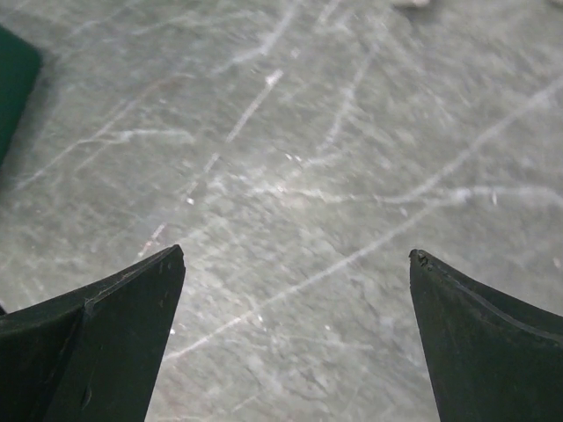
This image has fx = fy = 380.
- Determine whether the spot at pixel (128, 304) is positioned at a distance of less than 60 millimeters from the camera.
- No
- Has the spot at pixel (491, 396) got more than 53 millimeters of space between it and the camera?
- Yes
- Would the spot at pixel (458, 389) be more than 40 millimeters from the camera in this shot?
- Yes
